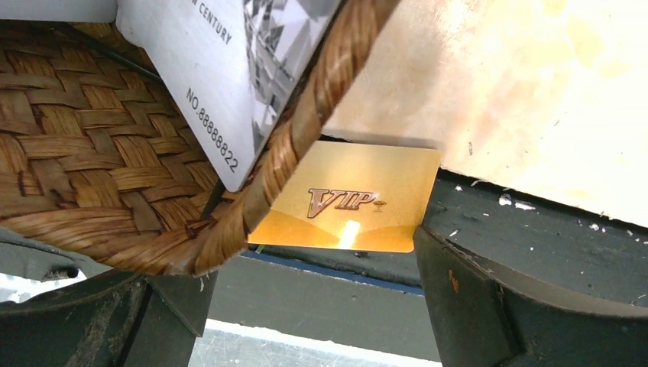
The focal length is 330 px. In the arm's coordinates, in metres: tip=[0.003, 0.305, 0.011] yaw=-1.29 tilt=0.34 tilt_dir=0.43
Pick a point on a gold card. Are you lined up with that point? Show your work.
Gold card: pixel (349, 206)
Where the gripper would land: (315, 231)
Offset right in the image ≈ 0.014 m
Offset up in the image ≈ 0.017 m
Image right, in the arm's axes = (cos(yaw), sin(yaw)) = (cos(-1.29), sin(-1.29)) = (0.277, -0.961)
Image up, in the arm's axes = (-sin(yaw), cos(yaw)) = (0.961, 0.277)
Move = offset right · image right + offset up · image up = 0.014 · (0.277, -0.961) + 0.017 · (0.961, 0.277) = (0.020, -0.009) m
Goal = tip + move = (0.003, 0.305) + (0.020, -0.009) = (0.023, 0.296) m
Distance to move = √(0.020² + (-0.009)²) = 0.022 m
Lined up (within 0.02 m)? 0.022 ≥ 0.02, so no
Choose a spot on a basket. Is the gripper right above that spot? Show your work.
Basket: pixel (108, 179)
Where the gripper would land: (315, 231)
Offset right in the image ≈ -0.041 m
Offset up in the image ≈ 0.058 m
Image right, in the arm's axes = (cos(yaw), sin(yaw)) = (cos(-1.29), sin(-1.29)) = (0.277, -0.961)
Image up, in the arm's axes = (-sin(yaw), cos(yaw)) = (0.961, 0.277)
Move = offset right · image right + offset up · image up = -0.041 · (0.277, -0.961) + 0.058 · (0.961, 0.277) = (0.044, 0.055) m
Goal = tip + move = (0.003, 0.305) + (0.044, 0.055) = (0.047, 0.360) m
Distance to move = √(0.044² + 0.055²) = 0.070 m
Lined up (within 0.02 m)? 0.070 ≥ 0.02, so no
